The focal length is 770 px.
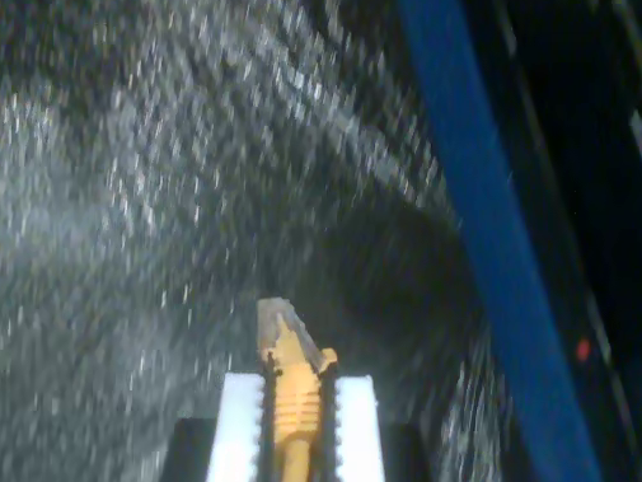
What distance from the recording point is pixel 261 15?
0.47m

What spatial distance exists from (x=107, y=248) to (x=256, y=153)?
10.3 cm

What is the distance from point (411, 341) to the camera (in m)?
0.47

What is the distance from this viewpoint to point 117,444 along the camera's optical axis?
403 millimetres

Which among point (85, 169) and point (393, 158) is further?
point (393, 158)

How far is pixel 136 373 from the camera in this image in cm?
41.2

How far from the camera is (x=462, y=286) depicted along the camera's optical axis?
48.4 centimetres

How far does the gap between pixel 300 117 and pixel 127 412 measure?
197 millimetres

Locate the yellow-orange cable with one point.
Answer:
[295,431]

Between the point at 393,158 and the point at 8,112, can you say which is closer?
the point at 8,112

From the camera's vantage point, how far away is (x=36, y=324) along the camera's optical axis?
1.312 ft

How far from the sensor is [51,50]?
1.394 feet

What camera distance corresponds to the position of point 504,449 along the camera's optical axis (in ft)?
1.55

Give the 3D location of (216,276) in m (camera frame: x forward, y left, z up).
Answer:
(0.435, 0.059, -0.020)

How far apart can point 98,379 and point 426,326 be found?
0.633 feet

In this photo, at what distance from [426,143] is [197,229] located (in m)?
0.16

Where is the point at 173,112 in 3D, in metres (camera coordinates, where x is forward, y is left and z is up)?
(0.443, 0.085, 0.074)

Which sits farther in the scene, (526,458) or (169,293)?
(526,458)
